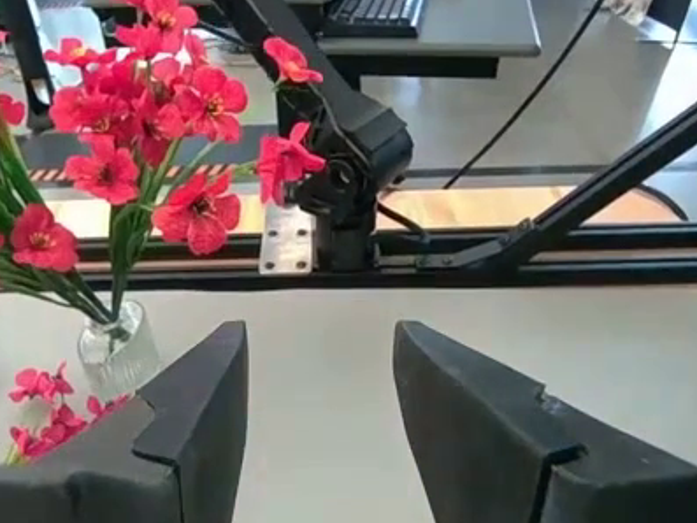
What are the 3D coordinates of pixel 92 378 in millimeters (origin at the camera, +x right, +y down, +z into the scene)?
(-187, 85, 394)

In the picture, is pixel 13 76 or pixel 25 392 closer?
pixel 25 392

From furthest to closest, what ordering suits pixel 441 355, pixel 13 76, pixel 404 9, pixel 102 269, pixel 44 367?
pixel 13 76 → pixel 404 9 → pixel 102 269 → pixel 44 367 → pixel 441 355

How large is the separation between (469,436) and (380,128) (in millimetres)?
418

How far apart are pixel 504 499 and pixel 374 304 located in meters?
0.461

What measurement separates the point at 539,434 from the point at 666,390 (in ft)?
1.500

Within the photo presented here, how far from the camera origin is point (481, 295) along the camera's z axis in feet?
1.800

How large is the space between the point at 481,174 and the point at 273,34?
2.133 metres

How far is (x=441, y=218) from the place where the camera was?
2.105ft

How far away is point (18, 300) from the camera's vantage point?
20.15 inches

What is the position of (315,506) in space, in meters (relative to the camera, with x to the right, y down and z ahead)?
(-0.023, 0.161, 0.374)

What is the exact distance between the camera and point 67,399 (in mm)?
404

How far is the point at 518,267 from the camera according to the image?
56.4 cm

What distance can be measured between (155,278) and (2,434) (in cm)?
19.3

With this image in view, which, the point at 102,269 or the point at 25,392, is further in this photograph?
the point at 102,269

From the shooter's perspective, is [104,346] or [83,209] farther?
[83,209]

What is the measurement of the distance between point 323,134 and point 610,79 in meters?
3.294

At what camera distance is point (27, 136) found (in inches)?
109.98

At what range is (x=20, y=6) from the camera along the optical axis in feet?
8.623

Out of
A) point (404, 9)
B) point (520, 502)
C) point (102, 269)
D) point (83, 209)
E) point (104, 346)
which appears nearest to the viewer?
point (520, 502)

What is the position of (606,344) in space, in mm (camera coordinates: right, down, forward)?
(211, 69, 502)

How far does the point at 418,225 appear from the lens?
1.910ft

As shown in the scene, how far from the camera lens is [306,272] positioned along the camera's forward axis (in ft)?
1.763
